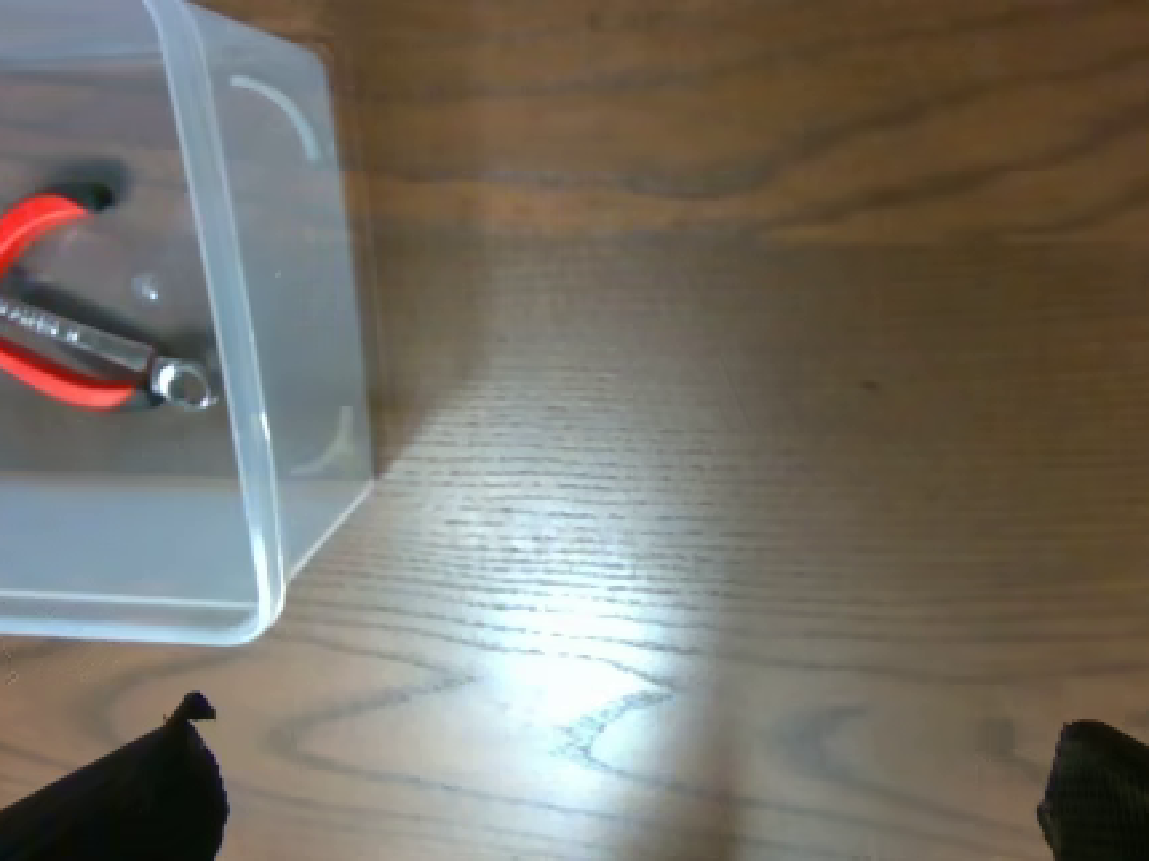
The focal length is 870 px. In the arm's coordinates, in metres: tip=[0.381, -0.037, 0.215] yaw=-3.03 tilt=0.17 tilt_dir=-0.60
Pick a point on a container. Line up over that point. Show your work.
Container: at (25, 517)
Spot straight below the gripper: (712, 378)
Offset right in the picture ≈ -0.277 m
Offset up in the picture ≈ -0.063 m
Picture right, in the arm's axes = (cos(yaw), sin(yaw)) = (cos(-3.03), sin(-3.03)) = (-0.994, -0.111)
Picture up, in the arm's axes = (-sin(yaw), cos(yaw)) = (0.111, -0.994)
Move = offset right * picture right + offset up * picture up = -0.277 * (-0.994, -0.111) + (-0.063) * (0.111, -0.994) = (0.268, 0.093) m
New position = tip + move = (0.381, -0.037) + (0.268, 0.093) = (0.649, 0.056) m
Distance to move = sqrt(0.268^2 + 0.093^2) = 0.284 m
Lined up already (within 0.02 m)? 0.284 >= 0.02, so no
